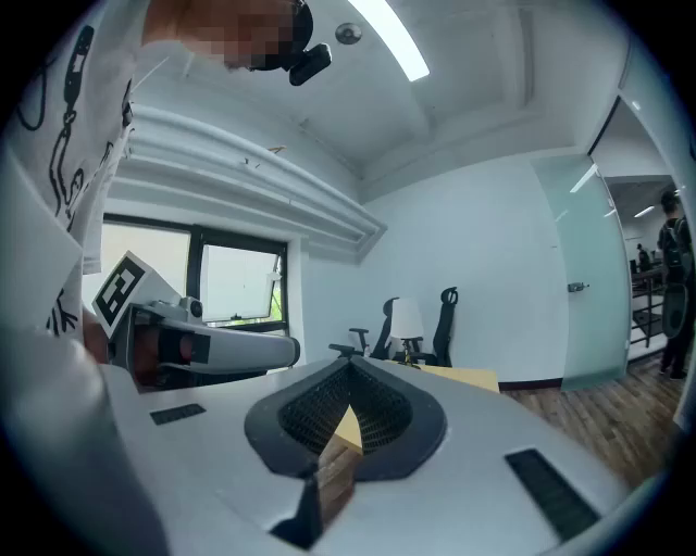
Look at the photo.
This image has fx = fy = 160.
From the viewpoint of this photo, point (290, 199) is 1.3 m away.
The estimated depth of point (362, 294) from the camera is 2.3 m.
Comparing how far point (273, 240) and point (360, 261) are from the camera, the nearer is point (273, 240).
